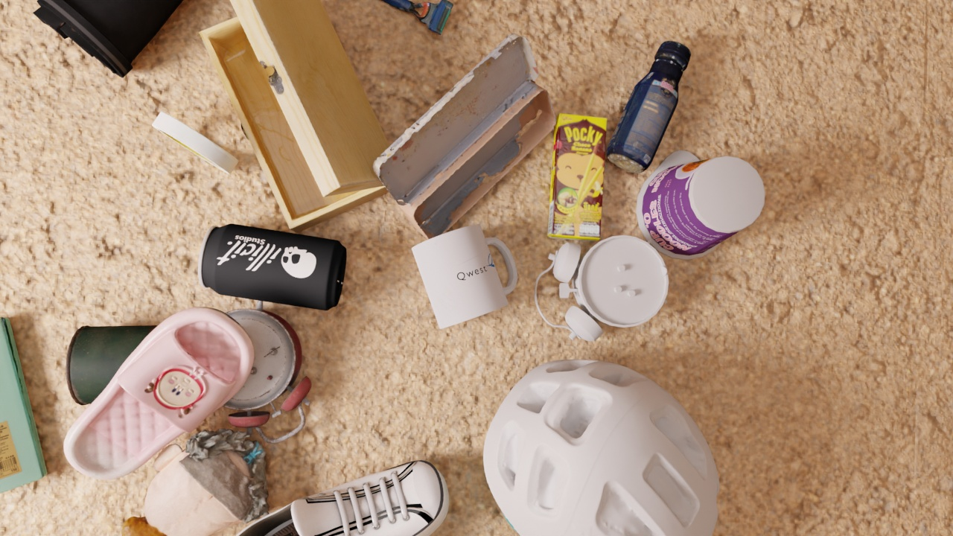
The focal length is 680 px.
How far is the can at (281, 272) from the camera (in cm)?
76.0
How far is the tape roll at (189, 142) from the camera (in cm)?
75.4
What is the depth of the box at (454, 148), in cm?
75.8
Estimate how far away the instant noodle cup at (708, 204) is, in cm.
78.7
